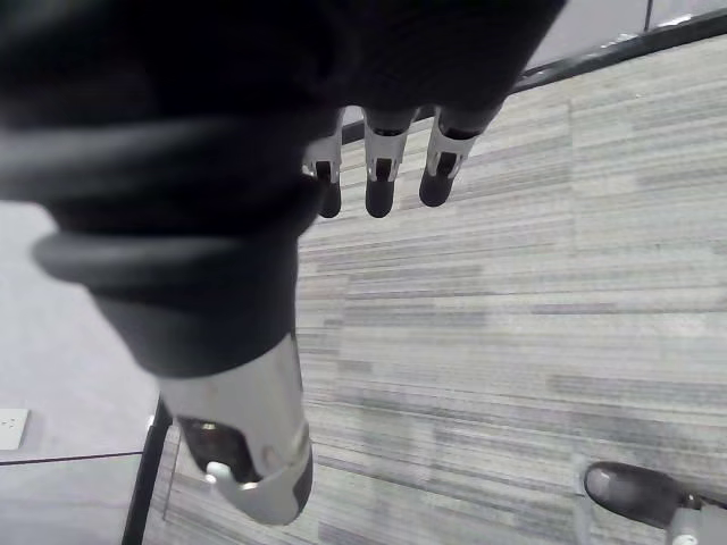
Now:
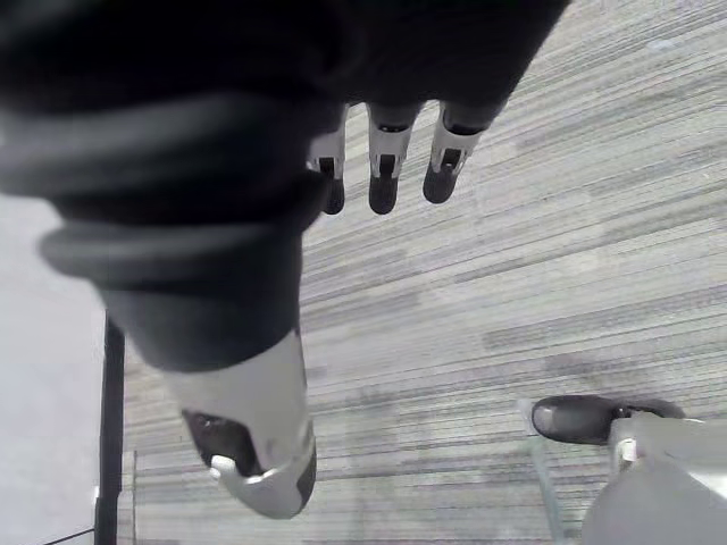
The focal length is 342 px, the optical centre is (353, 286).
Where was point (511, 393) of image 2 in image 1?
[567, 445]
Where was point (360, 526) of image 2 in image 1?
[377, 527]
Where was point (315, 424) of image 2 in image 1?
[353, 416]
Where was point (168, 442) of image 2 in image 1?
hidden
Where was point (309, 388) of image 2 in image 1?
[351, 381]
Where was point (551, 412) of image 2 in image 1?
[608, 479]
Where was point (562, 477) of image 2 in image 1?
out of view
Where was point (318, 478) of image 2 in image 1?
[346, 468]
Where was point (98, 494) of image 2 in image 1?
[152, 422]
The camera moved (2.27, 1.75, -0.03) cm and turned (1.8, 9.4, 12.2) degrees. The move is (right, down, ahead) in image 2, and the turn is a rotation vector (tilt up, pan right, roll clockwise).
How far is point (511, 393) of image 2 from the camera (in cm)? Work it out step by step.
Match in image 1: (567, 445)
Lens distortion: small
With the camera's turn undone = (567, 445) rotated by (-1.8, -9.4, -12.2) degrees = (525, 404)
Disparity in x = 525 - 511 = 14 px
Pixels from centre = 525 - 353 = 172 px
Depth = (focal length * move right - pixels from centre * move ahead) / disparity = (342 * 2.27 - 172 * (-0.03)) / 14 = (776.34 - (-5.16)) / 14 = 781.5 / 14 = 55.8 cm
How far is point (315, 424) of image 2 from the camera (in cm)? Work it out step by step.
Match in image 1: (353, 416)
Lens distortion: small
With the camera's turn undone = (353, 416) rotated by (-1.8, -9.4, -12.2) degrees = (326, 432)
Disparity in x = 326 - 315 = 11 px
Pixels from centre = 326 - 353 = -27 px
Depth = (focal length * move right - pixels from centre * move ahead) / disparity = (342 * 2.27 - (-27) * (-0.03)) / 11 = (776.34 - 0.81) / 11 = 775.53 / 11 = 70.5 cm
